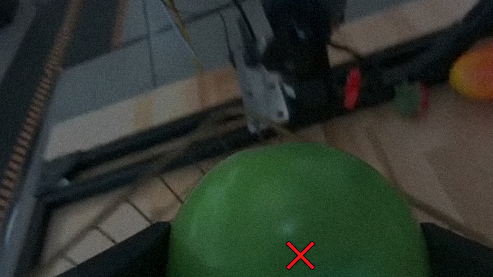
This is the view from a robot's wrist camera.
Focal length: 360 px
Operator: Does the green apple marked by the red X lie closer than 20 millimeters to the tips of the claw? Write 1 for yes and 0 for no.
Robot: 0
